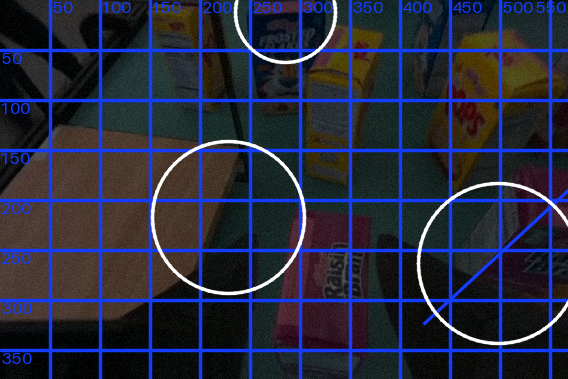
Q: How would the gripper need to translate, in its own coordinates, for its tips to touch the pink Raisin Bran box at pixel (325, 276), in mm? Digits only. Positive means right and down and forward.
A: 8, 40, 43
